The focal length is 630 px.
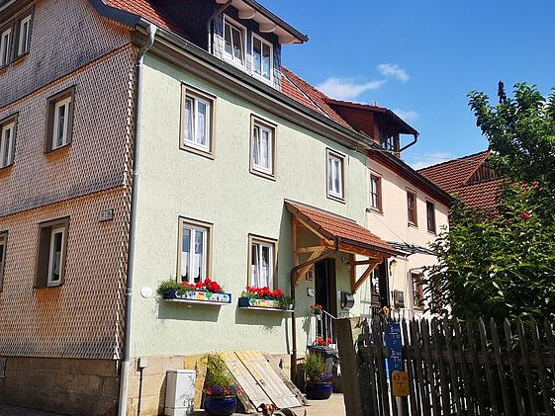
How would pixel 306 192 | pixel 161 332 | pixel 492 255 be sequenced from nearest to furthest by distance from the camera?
pixel 492 255, pixel 161 332, pixel 306 192

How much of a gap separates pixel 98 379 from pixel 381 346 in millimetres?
5722

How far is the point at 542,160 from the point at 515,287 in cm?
498

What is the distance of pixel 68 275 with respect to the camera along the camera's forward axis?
1154 centimetres

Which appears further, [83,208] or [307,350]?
[307,350]

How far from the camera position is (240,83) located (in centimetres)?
1373

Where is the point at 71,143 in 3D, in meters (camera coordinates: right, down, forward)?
(-4.14, -1.29, 12.37)

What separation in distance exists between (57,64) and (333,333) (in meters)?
8.83

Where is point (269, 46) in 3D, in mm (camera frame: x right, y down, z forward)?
(-205, -4075, 15854)

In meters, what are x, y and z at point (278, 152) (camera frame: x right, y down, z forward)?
(0.02, -1.31, 14.87)

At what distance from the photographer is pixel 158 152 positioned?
11.6 m

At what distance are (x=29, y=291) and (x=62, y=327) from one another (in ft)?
5.00

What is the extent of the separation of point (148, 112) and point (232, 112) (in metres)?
2.61

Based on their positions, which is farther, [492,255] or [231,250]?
[231,250]

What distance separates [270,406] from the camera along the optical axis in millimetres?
7460

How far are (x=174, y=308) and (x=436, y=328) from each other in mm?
6209

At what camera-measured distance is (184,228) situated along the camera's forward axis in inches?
470

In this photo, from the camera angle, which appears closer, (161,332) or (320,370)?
(161,332)

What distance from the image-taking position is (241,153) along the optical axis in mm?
13715

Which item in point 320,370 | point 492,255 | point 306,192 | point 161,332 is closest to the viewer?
point 492,255

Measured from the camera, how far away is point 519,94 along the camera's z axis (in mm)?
11670

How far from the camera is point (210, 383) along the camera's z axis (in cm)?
1103

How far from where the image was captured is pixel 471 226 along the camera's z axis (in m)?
6.95
